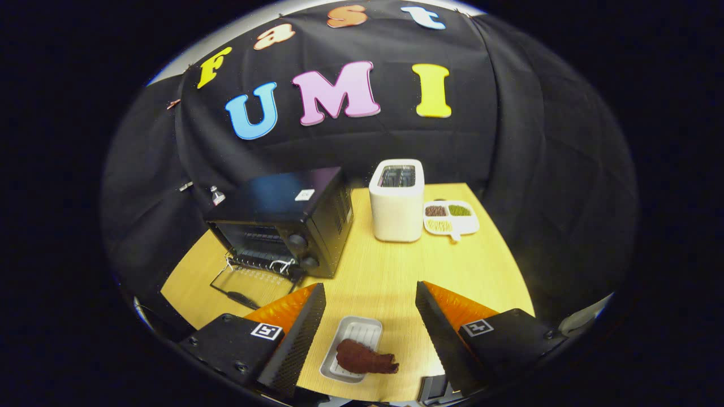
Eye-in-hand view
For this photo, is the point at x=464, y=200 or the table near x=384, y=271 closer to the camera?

The table near x=384, y=271.

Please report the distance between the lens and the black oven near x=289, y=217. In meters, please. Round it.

0.28 m.

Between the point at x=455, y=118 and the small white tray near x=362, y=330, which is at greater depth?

The point at x=455, y=118.

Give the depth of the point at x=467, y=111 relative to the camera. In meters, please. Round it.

0.62 m.

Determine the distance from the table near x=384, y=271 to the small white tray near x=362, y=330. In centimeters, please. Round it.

15 cm.

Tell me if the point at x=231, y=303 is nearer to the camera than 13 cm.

No.

